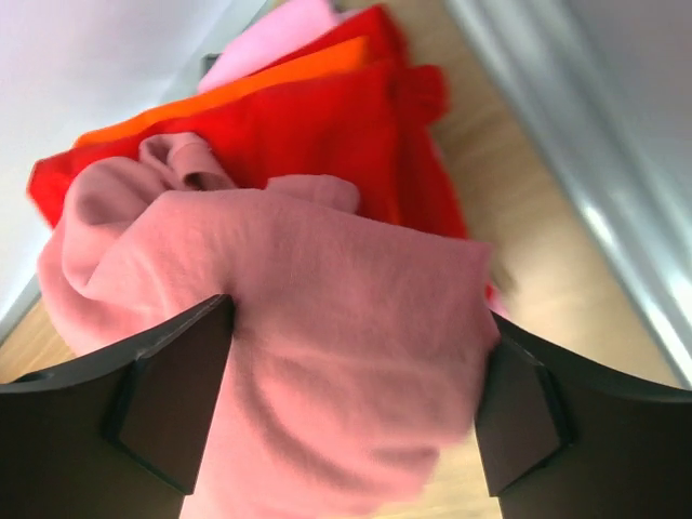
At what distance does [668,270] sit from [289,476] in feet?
0.76

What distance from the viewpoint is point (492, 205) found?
10.71 inches

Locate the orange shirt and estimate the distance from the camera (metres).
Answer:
[216,97], 0.242 metres

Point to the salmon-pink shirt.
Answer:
(324, 314)

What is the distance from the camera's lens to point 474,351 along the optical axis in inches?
4.65

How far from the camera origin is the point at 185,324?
11.5cm

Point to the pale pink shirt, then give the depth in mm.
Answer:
(270, 38), 251 mm

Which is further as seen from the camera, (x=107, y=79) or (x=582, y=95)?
(x=107, y=79)

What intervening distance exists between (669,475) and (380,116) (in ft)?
0.51

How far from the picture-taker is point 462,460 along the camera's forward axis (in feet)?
1.08

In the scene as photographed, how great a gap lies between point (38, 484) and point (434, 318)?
0.302ft

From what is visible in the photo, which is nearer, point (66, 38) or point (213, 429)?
point (213, 429)

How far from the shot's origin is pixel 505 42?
24.5 centimetres

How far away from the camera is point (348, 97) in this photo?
7.17 inches

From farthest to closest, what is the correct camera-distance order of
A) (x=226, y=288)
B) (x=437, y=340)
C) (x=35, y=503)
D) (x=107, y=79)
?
(x=107, y=79), (x=226, y=288), (x=437, y=340), (x=35, y=503)

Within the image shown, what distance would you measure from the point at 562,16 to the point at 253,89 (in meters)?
0.17

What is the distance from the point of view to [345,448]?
5.09 inches

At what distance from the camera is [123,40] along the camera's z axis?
308 millimetres

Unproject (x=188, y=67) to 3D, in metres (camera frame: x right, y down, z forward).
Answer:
(-0.139, -0.168, 0.369)

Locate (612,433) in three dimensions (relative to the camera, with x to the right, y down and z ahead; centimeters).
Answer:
(4.0, 2.6, 6.2)
